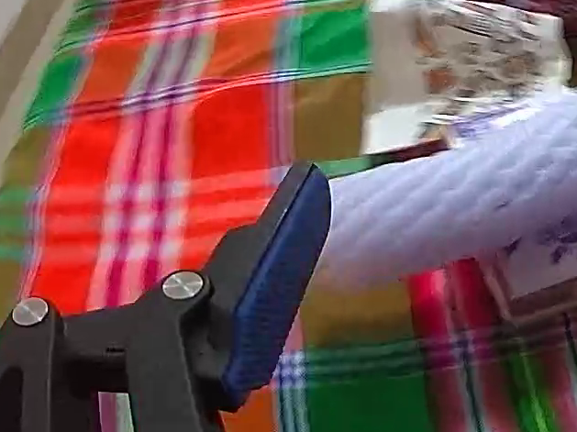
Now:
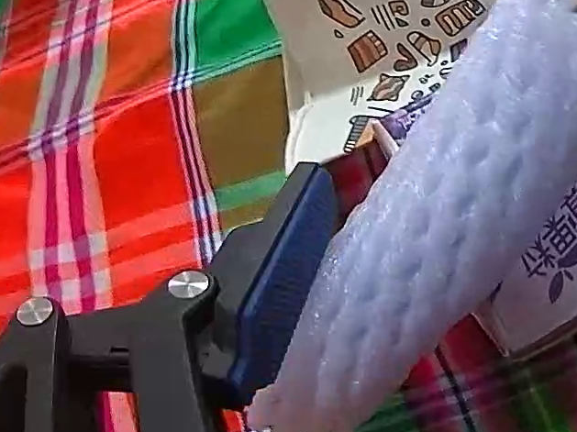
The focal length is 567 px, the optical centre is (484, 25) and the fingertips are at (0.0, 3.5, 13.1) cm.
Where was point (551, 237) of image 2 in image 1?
[559, 226]
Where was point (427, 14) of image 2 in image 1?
[493, 57]
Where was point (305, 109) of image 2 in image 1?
[381, 114]
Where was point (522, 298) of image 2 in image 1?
[533, 261]
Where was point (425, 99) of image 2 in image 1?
[483, 120]
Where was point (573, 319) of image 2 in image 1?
[563, 286]
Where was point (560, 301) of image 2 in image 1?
[557, 266]
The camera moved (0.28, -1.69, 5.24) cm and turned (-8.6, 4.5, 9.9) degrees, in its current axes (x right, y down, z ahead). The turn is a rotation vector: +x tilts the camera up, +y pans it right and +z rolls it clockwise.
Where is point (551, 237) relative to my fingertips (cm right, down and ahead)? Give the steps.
In image 1: (559, 226)
Lens distortion: noticeable, but triangulation still works here
Without the rotation = (559, 226) rotated by (8.6, -4.5, -9.9) degrees = (537, 122)
Disparity in y = 122 - 237 = -115 px
Pixels from centre = 122 - 25 = 97 px
Depth = (focal length · move down - pixels from centre · move ahead) / disparity = (567 · (-1.69) - 97 · 5.24) / (-115) = (-958.23 - 508.28) / (-115) = -1466.51 / (-115) = 12.8 cm
Right of the camera ≈ 1.6 cm
Down from the camera ≈ 5.1 cm
From the fingertips = (right, down, depth) - fingertips = (1.6, 5.1, 12.8) - (0.0, 3.5, 13.1) = (1.6, 1.6, -0.3) cm
Would closing now pinch that exact spot? maybe
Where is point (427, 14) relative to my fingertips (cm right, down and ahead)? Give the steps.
In image 1: (493, 57)
Lens distortion: small
Without the rotation = (493, 57) rotated by (8.6, -4.5, -9.9) degrees = (447, -26)
Disparity in y = -26 - 14 = -40 px
Pixels from centre = -26 - 25 = -51 px
Depth = (focal length · move down - pixels from centre · move ahead) / disparity = (567 · (-1.69) - (-51) · 5.24) / (-40) = (-958.23 - (-267.24)) / (-40) = -690.99 / (-40) = 17.3 cm
Right of the camera = (x - centre x) · depth / focal length = (427 - 484) · 17.3 / 567 = -1.7 cm
Down from the camera = (y - centre y) · depth / focal length = (14 - 25) · 17.3 / 567 = -0.3 cm
From the fingertips = (right, down, depth) - fingertips = (-1.7, -0.3, 17.3) - (0.0, 3.5, 13.1) = (-1.7, -3.8, 4.2) cm
Would closing now pinch that exact spot? no
